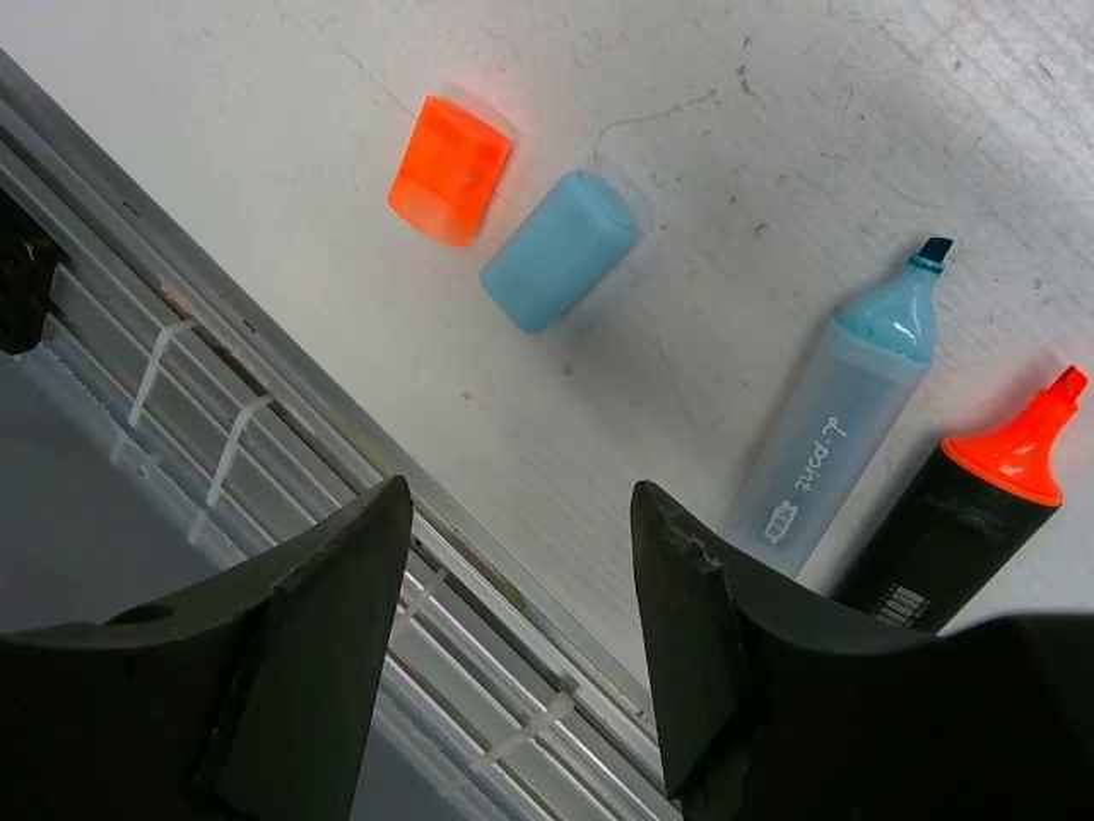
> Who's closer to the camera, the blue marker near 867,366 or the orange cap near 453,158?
blue marker
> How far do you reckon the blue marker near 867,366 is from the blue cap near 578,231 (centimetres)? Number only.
7.4
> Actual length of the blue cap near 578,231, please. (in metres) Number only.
0.042
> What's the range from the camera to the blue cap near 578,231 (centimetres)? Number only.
16.2
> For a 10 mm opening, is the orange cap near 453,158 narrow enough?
No.
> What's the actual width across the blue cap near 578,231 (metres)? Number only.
0.023
